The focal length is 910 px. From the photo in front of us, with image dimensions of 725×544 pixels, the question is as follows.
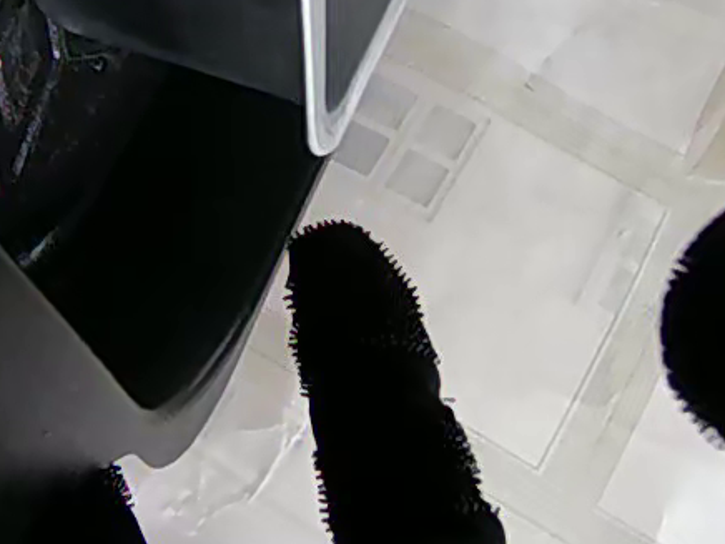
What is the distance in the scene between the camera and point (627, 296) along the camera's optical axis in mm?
665

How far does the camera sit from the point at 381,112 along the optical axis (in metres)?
0.691

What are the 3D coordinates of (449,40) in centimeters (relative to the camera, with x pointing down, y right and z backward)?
(-18.4, 6.7, -71.4)

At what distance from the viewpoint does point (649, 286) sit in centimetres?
66.9

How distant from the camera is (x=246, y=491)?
614mm

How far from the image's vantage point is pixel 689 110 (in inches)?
28.12

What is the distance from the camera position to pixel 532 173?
686 millimetres

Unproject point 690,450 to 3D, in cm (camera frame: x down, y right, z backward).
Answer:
(11.5, 21.5, -64.3)

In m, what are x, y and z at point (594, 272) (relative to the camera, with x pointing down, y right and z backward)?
(-0.002, 0.162, -0.668)

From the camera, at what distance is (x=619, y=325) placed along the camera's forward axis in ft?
2.162

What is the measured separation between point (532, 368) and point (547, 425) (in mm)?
38

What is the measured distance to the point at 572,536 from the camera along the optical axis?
623mm

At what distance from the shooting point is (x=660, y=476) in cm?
63.7
